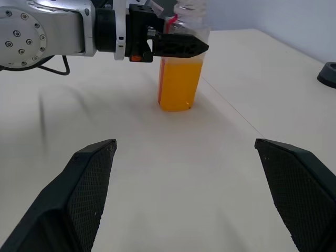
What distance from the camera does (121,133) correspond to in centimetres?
30.2

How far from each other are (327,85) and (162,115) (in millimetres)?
416

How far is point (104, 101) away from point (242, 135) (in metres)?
0.232

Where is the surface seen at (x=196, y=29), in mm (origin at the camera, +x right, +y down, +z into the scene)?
(38, -118, 253)

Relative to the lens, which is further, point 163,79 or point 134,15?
point 163,79

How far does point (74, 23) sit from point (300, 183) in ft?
0.802

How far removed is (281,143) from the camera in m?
0.089

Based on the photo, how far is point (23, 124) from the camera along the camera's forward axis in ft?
0.973

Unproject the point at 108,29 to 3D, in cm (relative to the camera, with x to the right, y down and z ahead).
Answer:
(-6.5, -11.0, 23.5)

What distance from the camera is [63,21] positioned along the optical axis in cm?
21.4

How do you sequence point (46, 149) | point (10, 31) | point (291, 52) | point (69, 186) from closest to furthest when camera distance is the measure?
1. point (69, 186)
2. point (10, 31)
3. point (46, 149)
4. point (291, 52)

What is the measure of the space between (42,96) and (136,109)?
0.161m

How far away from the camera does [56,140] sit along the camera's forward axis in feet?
0.920

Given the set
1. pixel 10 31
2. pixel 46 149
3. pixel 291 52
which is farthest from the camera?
pixel 291 52

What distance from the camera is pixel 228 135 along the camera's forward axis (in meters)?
0.322

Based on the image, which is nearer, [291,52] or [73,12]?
[73,12]

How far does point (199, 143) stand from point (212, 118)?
0.222 ft

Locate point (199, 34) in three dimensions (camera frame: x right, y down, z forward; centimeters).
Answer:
(4.2, -11.4, 25.7)

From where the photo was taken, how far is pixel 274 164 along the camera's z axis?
0.284 ft

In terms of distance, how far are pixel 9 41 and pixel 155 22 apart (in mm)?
154

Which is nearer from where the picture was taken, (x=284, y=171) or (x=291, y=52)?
(x=284, y=171)

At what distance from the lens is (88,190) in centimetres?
6.8

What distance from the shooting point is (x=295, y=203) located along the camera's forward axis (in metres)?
0.072
